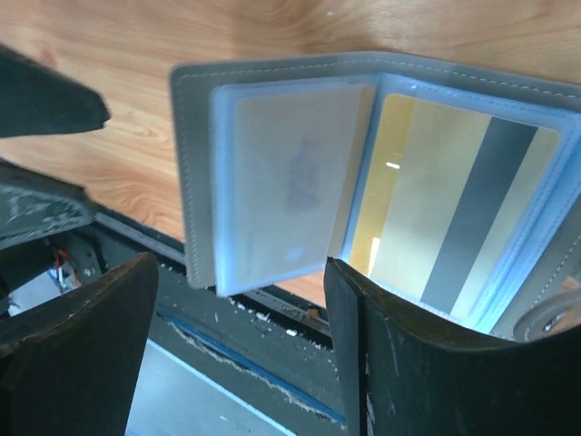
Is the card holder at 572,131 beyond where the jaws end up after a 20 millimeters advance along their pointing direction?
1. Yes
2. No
2.
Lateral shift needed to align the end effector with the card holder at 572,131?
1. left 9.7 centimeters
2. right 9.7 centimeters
2.
